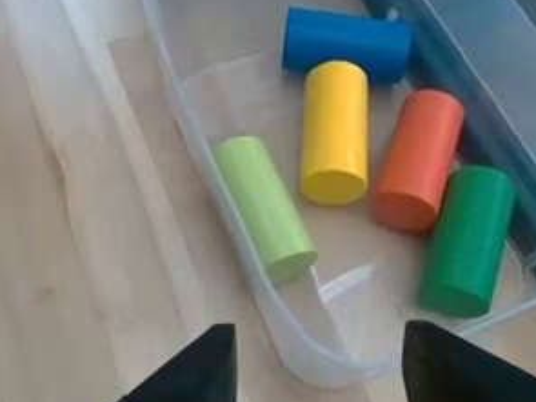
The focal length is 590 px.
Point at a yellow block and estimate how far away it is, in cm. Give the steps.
Pixel: (335, 151)
Edges: (335, 60), (335, 204)
Apparent size = 204 - 60 = 144 px
True size ~ 6.9 cm
Depth = focal length * true size / apparent size = 590 * 6.9 / 144 = 28.3 cm
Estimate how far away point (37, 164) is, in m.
0.286
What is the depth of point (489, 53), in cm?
26.3
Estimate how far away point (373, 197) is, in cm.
26.6
